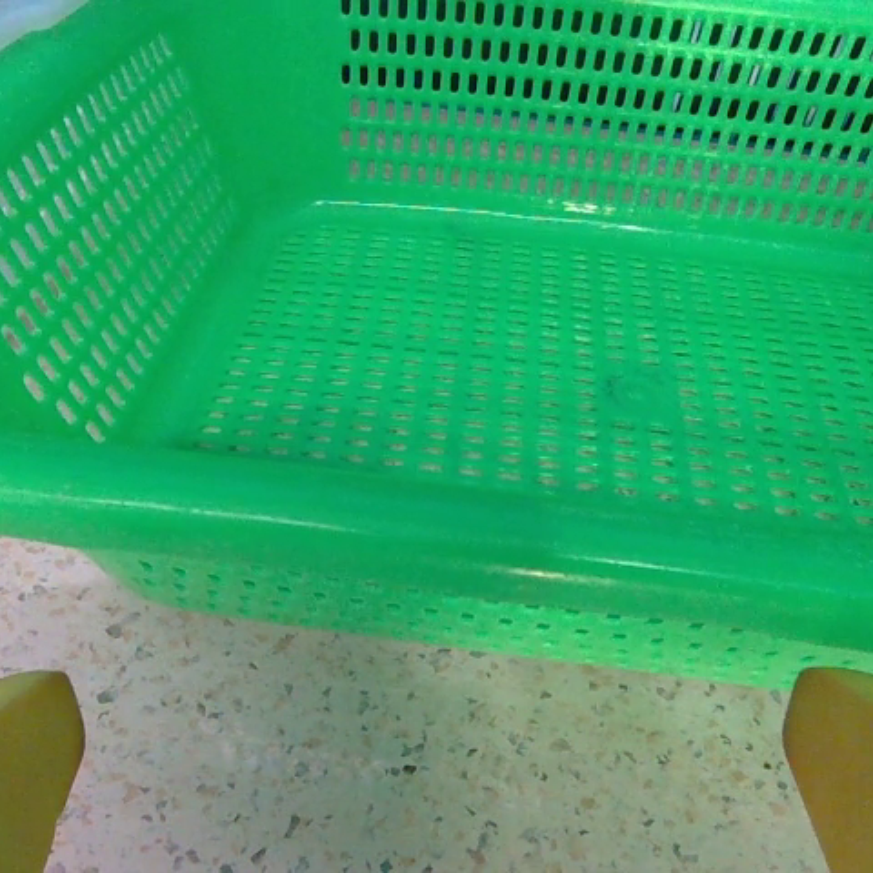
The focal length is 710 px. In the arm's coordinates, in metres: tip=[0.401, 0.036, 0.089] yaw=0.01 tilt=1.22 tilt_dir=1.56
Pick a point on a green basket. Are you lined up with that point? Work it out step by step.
Green basket: at (564, 364)
Where the gripper would land if it went straight down: (409, 861)
Gap right in the picture ~ 0.053 m
Gap up in the picture ~ 0.150 m
Picture right, in the arm's axes = (cos(yaw), sin(yaw)) = (cos(0.01), sin(0.01)) = (1.000, 0.010)
Picture up, in the arm's axes = (-sin(yaw), cos(yaw)) = (-0.010, 1.000)
Move = gap right * picture right + gap up * picture up = 0.053 * (1.000, 0.010) + 0.150 * (-0.010, 1.000) = (0.051, 0.151) m
New position = tip + move = (0.401, 0.036) + (0.051, 0.151) = (0.452, 0.187) m
Length of the move = sqrt(0.051**2 + 0.151**2) = 0.159 m
Lined up (within 0.02 m)? 0.159 >= 0.02, so no
